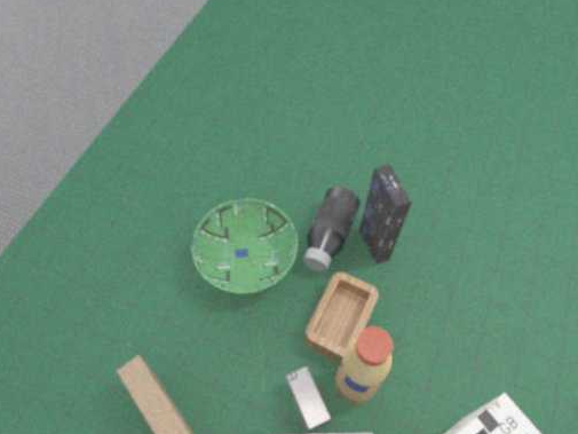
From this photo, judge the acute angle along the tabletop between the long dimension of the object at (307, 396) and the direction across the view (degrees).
66°.
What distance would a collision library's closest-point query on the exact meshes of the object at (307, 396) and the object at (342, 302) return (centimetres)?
2.6cm.
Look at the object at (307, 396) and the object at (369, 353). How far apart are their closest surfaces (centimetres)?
2.3cm.
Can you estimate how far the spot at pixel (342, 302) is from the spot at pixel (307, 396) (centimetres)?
11.7cm.
